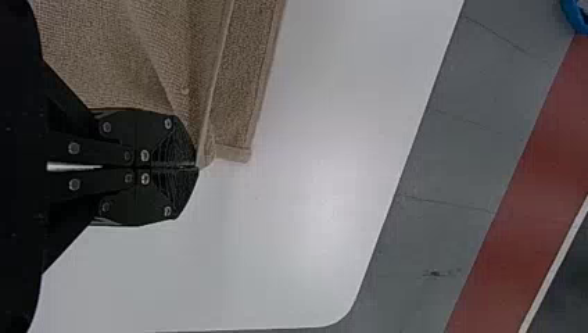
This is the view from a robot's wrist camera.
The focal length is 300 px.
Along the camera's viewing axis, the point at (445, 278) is 1722 mm out.
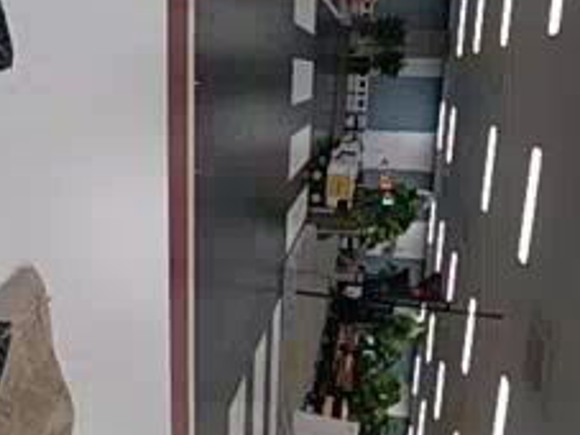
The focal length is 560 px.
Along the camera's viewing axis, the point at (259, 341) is 5563 mm out.
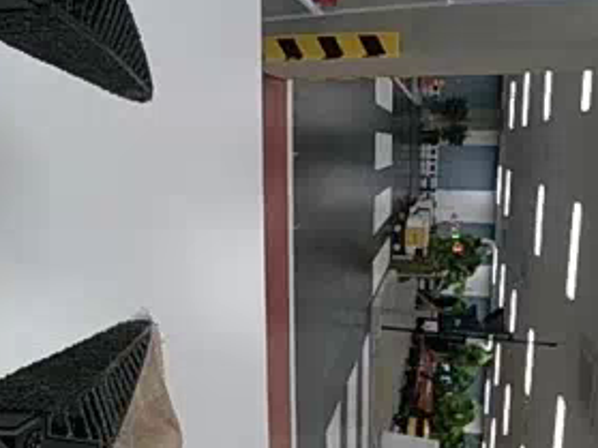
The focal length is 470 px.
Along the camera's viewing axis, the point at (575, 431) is 5408 mm out.
